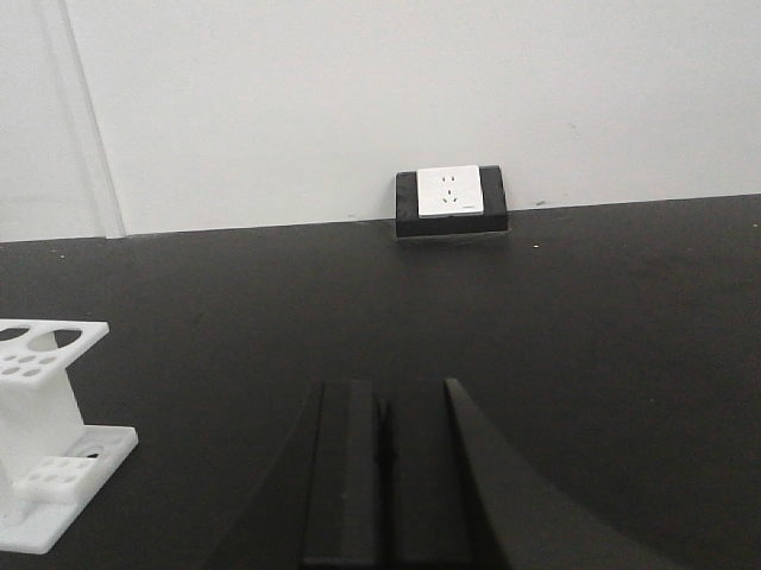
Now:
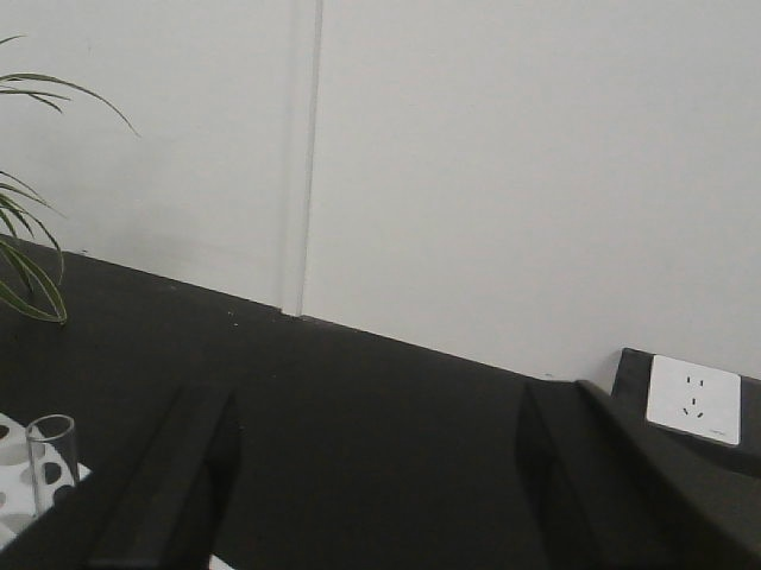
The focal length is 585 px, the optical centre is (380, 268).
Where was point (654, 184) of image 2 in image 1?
[378, 32]
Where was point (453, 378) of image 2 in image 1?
[273, 238]
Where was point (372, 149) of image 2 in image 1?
[139, 59]
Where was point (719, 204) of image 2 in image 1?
[428, 36]
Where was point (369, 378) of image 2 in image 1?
[199, 257]
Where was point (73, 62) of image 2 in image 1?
out of view
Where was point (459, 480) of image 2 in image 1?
[284, 291]
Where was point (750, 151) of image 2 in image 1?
out of view
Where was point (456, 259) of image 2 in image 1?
[246, 141]
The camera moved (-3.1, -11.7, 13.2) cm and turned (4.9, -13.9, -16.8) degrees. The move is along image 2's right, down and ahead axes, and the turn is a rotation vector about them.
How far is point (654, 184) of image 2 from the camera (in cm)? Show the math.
Match in image 1: (378, 32)
Lens distortion: small
With the camera's turn undone = (378, 32) rotated by (-4.9, 13.9, 16.8) degrees = (582, 110)
Shift in y = 110 - 184 = -74 px
Pixels from centre = 110 - 268 = -158 px
Depth = (focal length · move down - pixels from centre · move ahead) / shift = (585 · (-11.7) - (-158) · 13.2) / (-74) = (-6844.5 - (-2085.6)) / (-74) = -4758.9 / (-74) = 64.3 cm
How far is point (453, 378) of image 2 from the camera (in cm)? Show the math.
Match in image 1: (273, 238)
Lens distortion: small
With the camera's turn undone = (273, 238) rotated by (-4.9, 13.9, 16.8) degrees = (420, 279)
Shift in y = 279 - 378 = -99 px
Pixels from centre = 279 - 268 = 11 px
Depth = (focal length · move down - pixels from centre · move ahead) / shift = (585 · (-11.7) - 11 · 13.2) / (-99) = (-6844.5 - 145.2) / (-99) = -6989.7 / (-99) = 70.6 cm
